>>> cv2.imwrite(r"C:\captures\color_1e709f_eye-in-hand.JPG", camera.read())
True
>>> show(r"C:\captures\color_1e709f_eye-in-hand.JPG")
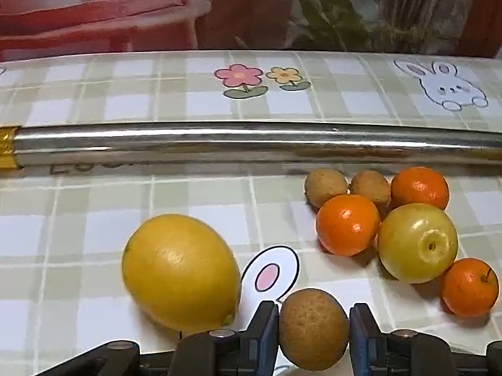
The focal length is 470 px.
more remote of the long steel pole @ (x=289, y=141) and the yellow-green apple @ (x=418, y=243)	long steel pole
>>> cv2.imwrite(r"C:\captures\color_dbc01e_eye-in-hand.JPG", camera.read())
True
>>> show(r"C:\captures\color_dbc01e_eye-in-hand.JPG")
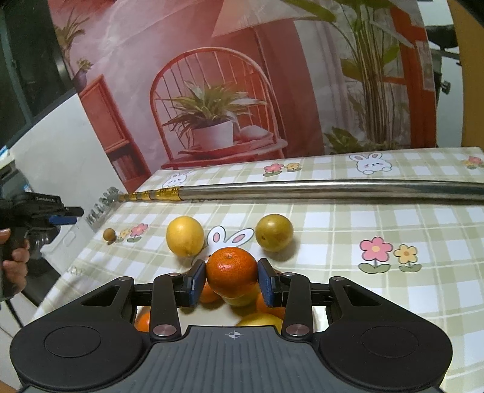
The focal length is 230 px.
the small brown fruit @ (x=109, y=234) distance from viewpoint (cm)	44.3
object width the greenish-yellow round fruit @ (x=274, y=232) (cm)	4.9
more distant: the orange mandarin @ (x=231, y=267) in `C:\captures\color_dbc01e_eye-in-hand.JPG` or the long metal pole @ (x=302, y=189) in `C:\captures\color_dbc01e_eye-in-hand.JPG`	long metal pole
